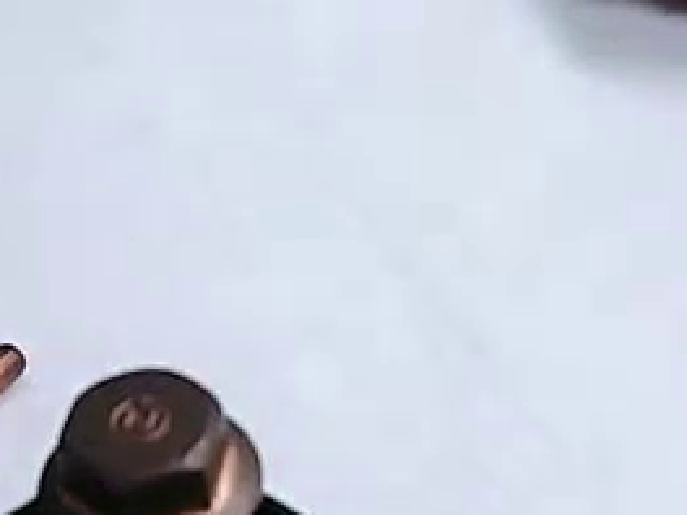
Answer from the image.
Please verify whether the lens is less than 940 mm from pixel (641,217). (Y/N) Y.
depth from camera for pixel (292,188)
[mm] Depth: 370 mm.
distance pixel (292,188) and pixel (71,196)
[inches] Approximately 2.7 in.
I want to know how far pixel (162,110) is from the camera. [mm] About 374 mm from the camera.
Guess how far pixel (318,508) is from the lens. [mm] Its depth is about 306 mm.
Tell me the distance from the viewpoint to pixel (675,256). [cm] The camera is 39.5 cm from pixel (675,256).
